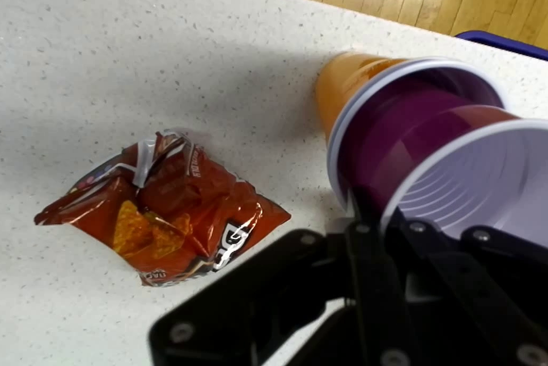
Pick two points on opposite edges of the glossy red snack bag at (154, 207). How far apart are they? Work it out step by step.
Physical span ≈ 9.6 cm
Edges: (115, 155), (203, 274)
Span in pixels = √((203 − 115)² + (274 − 155)²) = 148 px
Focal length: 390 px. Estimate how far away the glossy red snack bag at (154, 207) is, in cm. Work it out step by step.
Distance = focal length × physical span / span in pixels = 390 × 9.6 / 148 = 25.3 cm
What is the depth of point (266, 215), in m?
0.297
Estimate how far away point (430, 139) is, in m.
0.134
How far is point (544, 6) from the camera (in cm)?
111.7
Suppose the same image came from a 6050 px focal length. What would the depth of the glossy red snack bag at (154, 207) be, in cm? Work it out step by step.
Distance = focal length × physical span / span in pixels = 6050 × 9.6 / 148 = 392.4 cm
